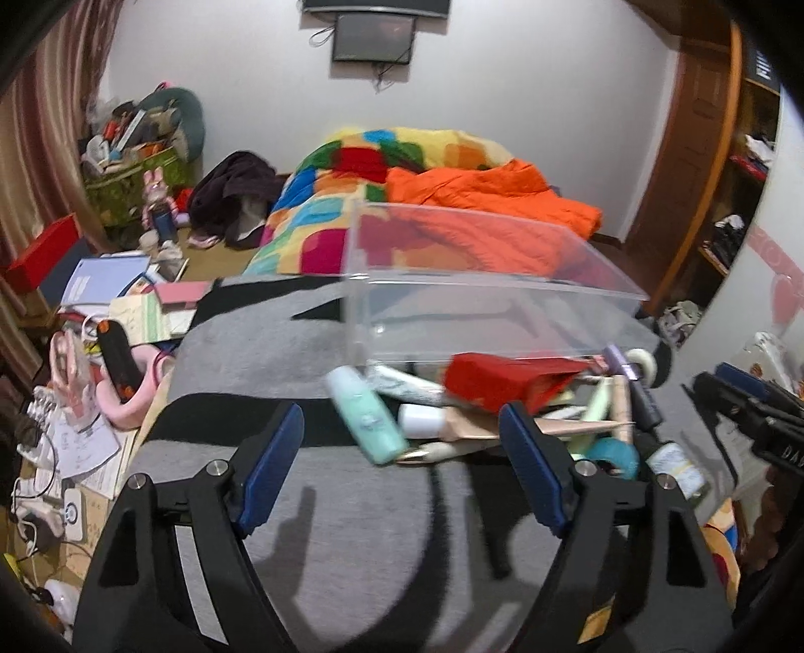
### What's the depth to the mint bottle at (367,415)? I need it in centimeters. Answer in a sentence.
The range from the camera to the mint bottle at (367,415) is 17.6 cm.

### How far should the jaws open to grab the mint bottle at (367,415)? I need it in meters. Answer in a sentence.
From the image, the width of the mint bottle at (367,415) is estimated at 0.027 m.

